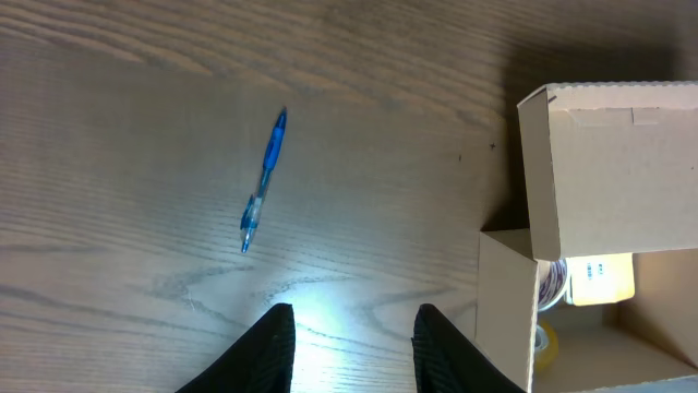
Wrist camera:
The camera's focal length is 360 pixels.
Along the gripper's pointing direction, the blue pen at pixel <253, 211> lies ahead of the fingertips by 238 mm.
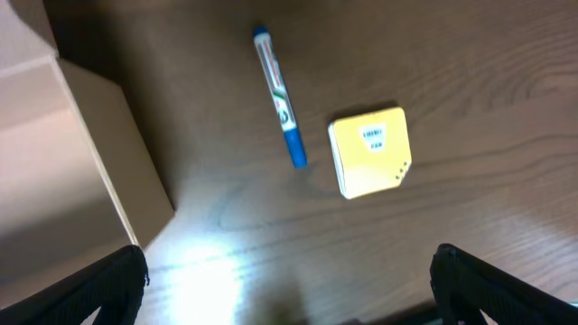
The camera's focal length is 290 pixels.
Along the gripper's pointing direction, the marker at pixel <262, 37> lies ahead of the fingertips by 224 mm.
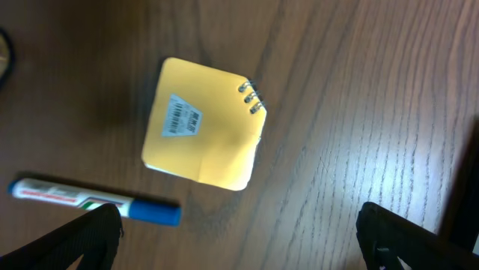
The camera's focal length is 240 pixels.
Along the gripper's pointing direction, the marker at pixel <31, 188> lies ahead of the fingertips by 81 mm.
